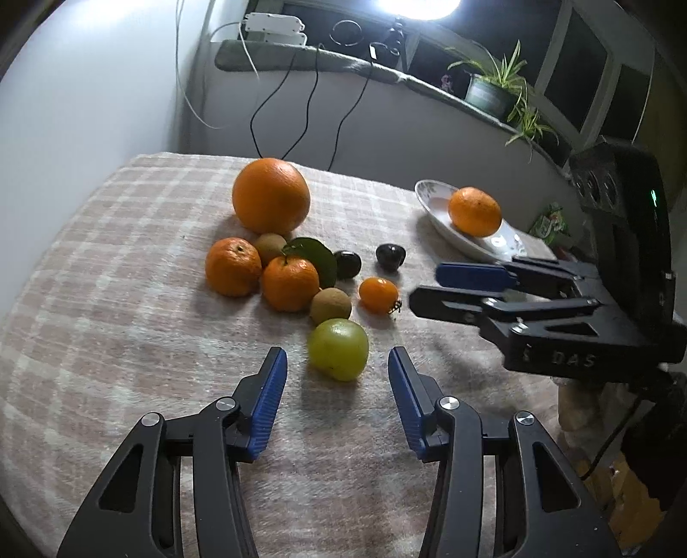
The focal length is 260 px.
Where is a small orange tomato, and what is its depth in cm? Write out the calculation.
Pixel: (378, 294)
Edges: (359, 300), (399, 291)
Size in pixels = √((399 − 359)² + (300 − 291)²) = 41 px
Physical size ≈ 2.9 cm
Depth = focal length × physical size / size in pixels = 260 × 2.9 / 41 = 18.4 cm
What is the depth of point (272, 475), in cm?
9.8
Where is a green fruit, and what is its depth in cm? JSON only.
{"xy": [338, 356], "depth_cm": 12.9}
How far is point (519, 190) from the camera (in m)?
0.703
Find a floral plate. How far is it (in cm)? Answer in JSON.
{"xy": [433, 201], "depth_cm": 33.7}
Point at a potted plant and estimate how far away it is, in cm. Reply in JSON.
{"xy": [493, 85], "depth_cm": 49.2}
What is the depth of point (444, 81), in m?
0.963
